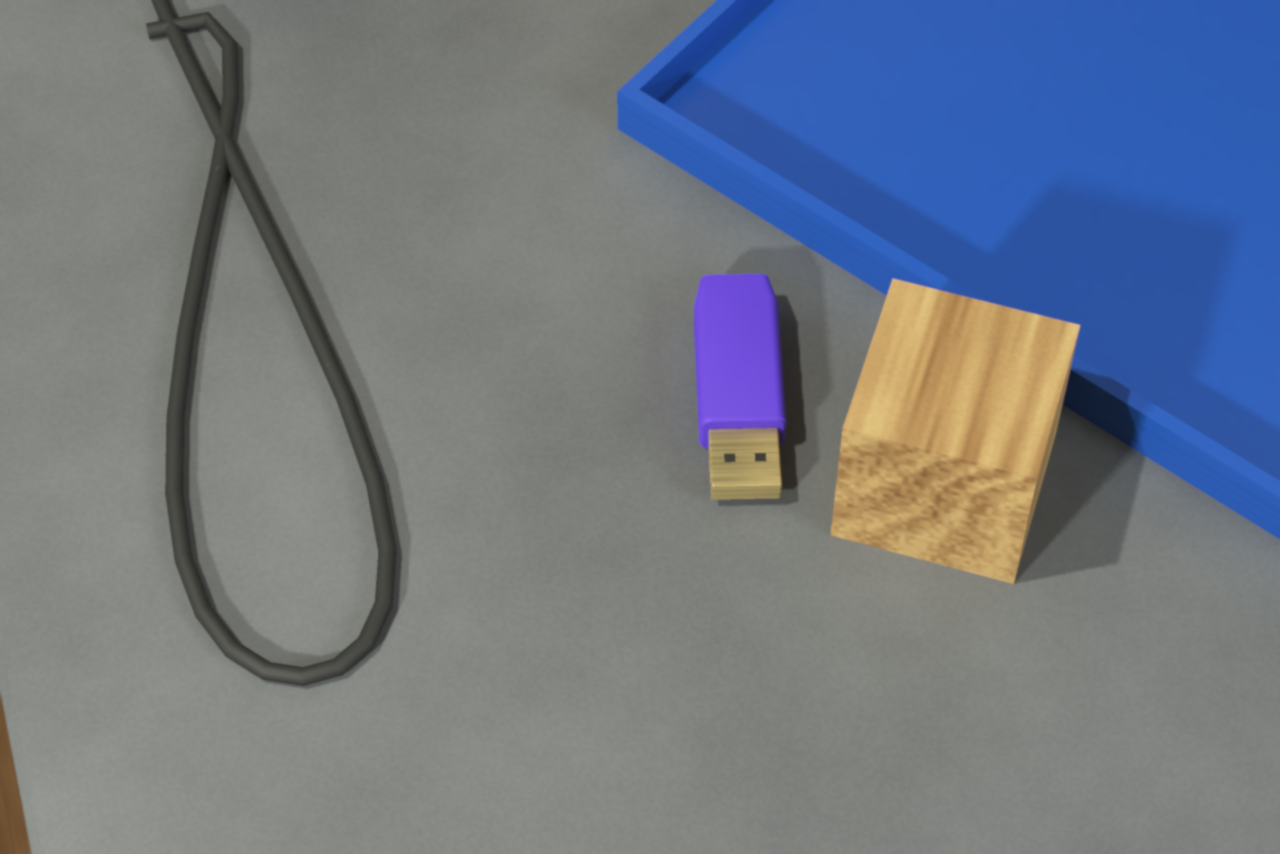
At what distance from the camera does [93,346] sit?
49.4cm

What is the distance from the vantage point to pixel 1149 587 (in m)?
0.466

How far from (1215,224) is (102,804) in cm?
22.6

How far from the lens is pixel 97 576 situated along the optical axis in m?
0.466

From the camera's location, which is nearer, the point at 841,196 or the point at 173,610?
the point at 173,610

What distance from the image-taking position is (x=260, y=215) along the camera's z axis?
0.507 metres

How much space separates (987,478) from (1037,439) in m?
0.010

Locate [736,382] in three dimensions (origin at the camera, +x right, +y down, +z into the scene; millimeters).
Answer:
(17, -8, 478)

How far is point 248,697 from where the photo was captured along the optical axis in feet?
1.486

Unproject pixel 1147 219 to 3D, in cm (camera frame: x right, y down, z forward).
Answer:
(9.4, -3.8, 50.8)

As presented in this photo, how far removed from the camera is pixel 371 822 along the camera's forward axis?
0.440m

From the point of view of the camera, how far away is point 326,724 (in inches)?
17.72

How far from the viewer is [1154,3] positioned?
0.539 m

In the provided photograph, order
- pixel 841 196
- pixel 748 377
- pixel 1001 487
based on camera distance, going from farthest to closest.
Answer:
pixel 841 196
pixel 748 377
pixel 1001 487

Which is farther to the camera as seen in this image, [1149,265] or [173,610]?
[1149,265]

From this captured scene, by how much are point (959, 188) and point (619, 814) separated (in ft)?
0.468

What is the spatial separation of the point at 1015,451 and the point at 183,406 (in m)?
0.147
